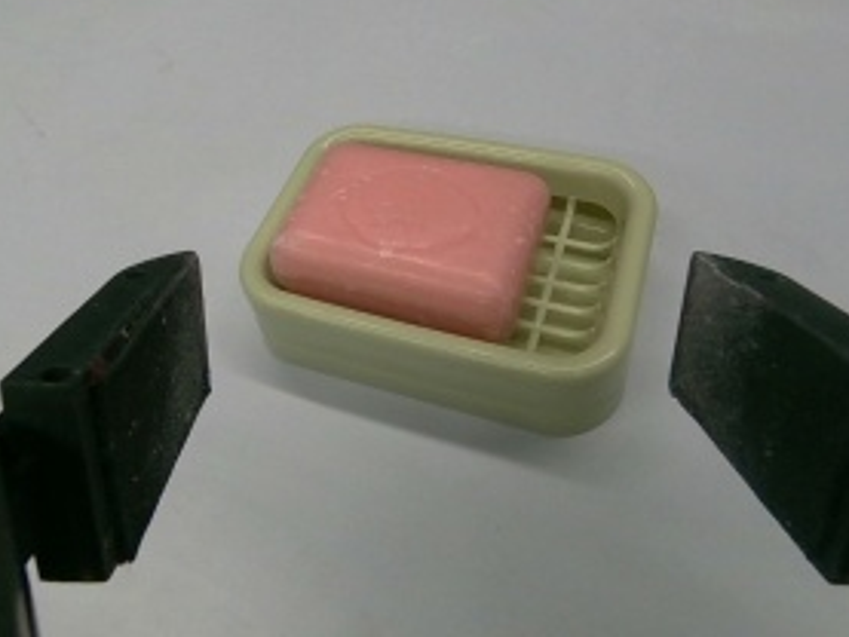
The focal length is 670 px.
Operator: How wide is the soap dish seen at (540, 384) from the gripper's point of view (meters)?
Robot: About 0.12 m across.
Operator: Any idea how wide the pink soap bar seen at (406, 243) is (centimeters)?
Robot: It's about 7 cm across.
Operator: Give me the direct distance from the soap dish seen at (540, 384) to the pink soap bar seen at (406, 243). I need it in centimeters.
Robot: Estimated: 5 cm.
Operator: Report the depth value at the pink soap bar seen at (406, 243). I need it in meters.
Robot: Around 0.19 m.
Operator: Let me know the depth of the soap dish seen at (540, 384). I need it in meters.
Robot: Depth: 0.18 m.
